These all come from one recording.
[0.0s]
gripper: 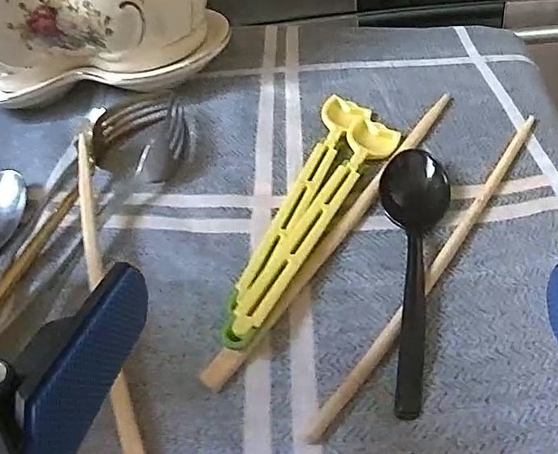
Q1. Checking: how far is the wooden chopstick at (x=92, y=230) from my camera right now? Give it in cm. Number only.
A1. 20.2

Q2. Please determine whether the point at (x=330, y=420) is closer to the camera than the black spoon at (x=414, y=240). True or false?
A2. True.

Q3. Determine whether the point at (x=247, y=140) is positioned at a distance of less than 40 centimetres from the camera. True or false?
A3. True.

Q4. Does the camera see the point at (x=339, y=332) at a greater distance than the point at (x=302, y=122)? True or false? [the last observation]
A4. False.

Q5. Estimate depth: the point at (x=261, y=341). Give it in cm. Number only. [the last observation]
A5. 17.4

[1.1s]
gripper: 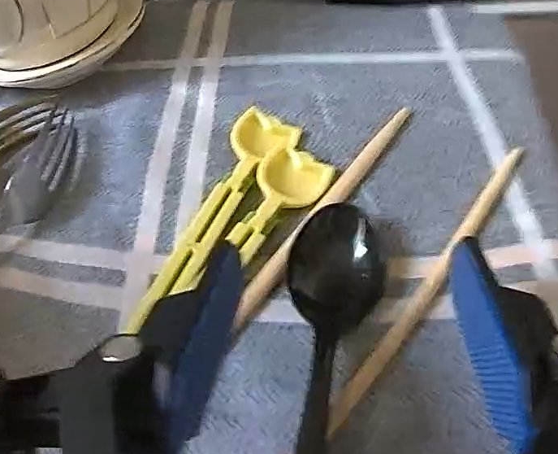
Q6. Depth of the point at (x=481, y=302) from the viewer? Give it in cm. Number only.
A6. 9.8

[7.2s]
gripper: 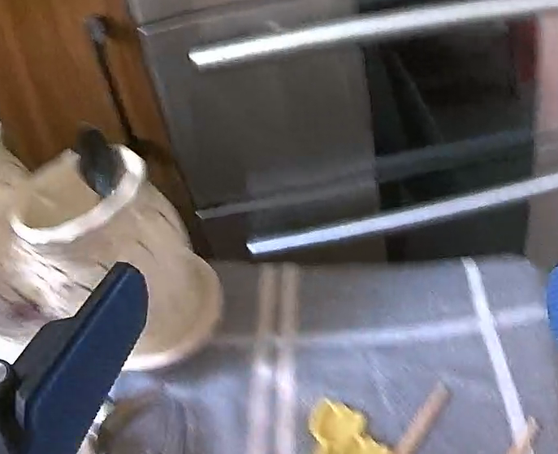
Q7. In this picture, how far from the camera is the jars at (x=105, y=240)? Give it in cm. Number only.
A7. 23.7

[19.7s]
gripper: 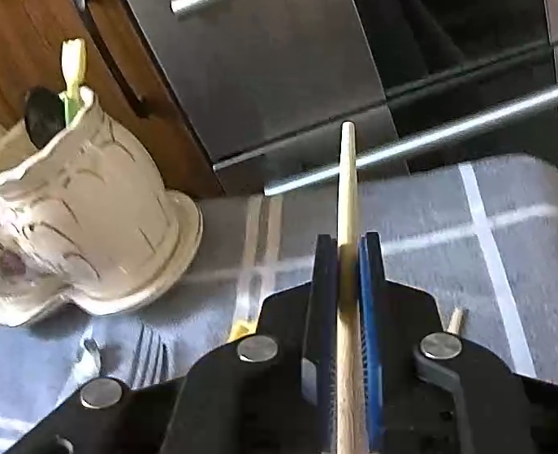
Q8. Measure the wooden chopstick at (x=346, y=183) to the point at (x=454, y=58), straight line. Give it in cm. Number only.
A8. 39.7

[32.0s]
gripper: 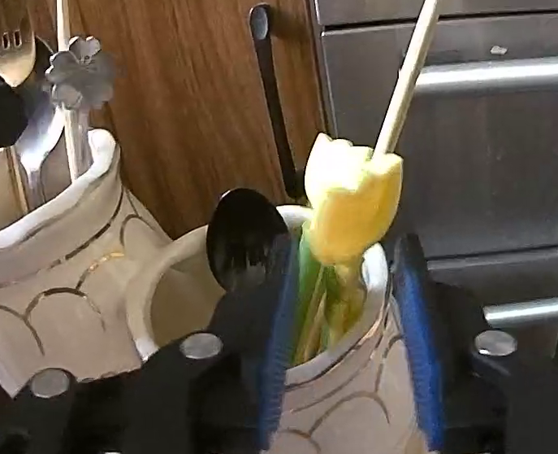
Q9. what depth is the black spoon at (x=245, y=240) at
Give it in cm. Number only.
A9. 17.2

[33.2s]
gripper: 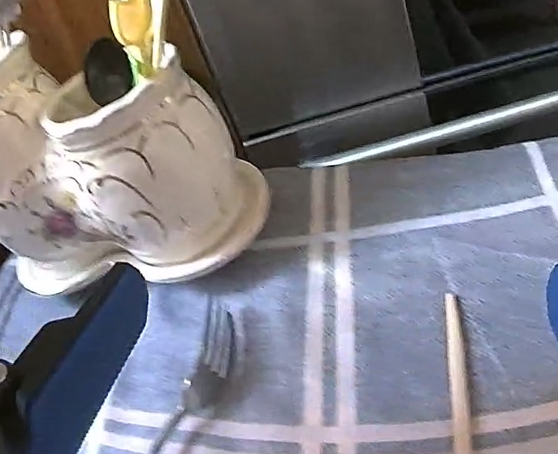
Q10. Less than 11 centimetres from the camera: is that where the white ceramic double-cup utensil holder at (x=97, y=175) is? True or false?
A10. False.

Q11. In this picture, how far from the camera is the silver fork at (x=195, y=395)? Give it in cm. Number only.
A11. 23.6

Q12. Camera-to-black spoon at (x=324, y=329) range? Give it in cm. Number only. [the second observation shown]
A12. 14.1

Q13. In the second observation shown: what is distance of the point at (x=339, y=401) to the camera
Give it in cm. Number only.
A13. 13.2

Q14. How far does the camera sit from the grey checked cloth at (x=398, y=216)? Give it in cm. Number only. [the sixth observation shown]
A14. 27.4

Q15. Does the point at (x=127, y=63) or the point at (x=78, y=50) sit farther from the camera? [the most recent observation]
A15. point at (x=78, y=50)

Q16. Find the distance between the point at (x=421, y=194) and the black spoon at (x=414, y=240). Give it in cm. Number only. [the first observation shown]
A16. 2.4

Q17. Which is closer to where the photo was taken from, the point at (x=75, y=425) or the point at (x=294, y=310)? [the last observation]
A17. point at (x=75, y=425)

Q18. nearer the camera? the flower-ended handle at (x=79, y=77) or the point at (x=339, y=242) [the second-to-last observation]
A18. point at (x=339, y=242)

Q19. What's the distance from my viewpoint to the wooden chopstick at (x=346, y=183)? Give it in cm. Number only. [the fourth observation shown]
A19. 14.2

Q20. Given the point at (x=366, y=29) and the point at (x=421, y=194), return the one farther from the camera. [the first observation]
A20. point at (x=366, y=29)

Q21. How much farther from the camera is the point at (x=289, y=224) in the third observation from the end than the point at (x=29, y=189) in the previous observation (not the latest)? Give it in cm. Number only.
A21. 11.6

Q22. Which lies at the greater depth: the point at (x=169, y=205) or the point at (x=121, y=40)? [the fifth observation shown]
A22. point at (x=169, y=205)

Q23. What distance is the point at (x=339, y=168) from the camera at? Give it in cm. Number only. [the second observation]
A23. 18.6

